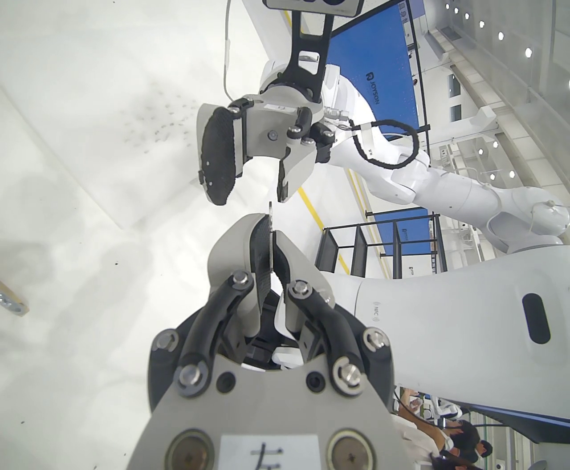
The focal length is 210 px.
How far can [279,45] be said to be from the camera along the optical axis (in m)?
2.056

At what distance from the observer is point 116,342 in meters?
0.221

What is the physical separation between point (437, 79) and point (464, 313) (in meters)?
6.588

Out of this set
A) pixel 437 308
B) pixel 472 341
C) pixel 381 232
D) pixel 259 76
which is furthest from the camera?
pixel 381 232

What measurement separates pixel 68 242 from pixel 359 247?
7.273 ft

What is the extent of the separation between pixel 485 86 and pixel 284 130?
682.0cm

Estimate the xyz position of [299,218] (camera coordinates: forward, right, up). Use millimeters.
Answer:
(2040, 218, 155)

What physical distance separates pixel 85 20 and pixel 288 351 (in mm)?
664

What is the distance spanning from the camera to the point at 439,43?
4.404m

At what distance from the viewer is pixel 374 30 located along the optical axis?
2.045 metres

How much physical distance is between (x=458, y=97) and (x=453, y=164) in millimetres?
1496

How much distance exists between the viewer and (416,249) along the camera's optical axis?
307.0cm

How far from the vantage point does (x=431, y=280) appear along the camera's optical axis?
40.1cm

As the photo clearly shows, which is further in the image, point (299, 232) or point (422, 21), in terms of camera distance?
point (422, 21)

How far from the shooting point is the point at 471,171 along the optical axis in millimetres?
4594

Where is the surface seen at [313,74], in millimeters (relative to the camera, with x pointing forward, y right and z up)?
(191, 33, 148)

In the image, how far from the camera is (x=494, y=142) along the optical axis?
4.256 metres

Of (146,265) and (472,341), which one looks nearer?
(146,265)

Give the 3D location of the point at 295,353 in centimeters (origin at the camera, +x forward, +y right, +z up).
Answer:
(50.7, 4.3, -28.6)

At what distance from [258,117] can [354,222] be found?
3.732m

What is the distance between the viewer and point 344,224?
3.196 metres

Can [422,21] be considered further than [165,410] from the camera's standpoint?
Yes

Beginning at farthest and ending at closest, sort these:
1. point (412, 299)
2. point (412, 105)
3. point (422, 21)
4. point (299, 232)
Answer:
point (422, 21)
point (412, 105)
point (299, 232)
point (412, 299)
